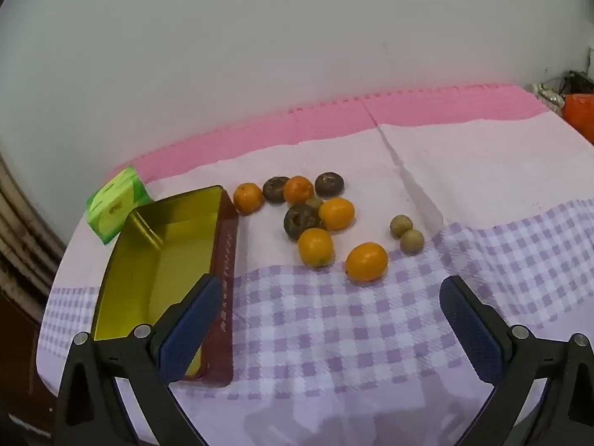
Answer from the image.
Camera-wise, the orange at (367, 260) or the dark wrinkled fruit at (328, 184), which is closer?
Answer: Comparing how far the orange at (367, 260) and the dark wrinkled fruit at (328, 184) are from the camera, the nearer is the orange.
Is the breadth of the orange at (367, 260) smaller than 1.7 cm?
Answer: No
